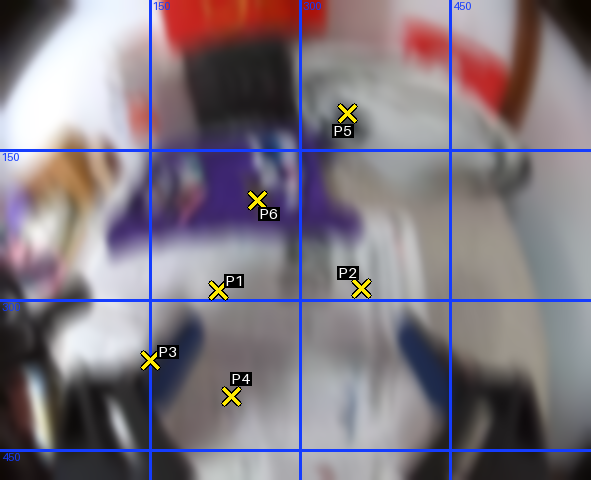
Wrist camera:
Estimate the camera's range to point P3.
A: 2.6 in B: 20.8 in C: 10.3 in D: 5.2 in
A
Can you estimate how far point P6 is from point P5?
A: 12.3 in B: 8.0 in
B
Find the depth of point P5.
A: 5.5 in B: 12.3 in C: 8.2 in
B
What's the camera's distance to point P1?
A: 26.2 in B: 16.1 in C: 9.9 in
C
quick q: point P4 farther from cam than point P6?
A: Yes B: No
B
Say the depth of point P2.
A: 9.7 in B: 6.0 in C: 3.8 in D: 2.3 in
A
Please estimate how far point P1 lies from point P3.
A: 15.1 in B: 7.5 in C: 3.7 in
B
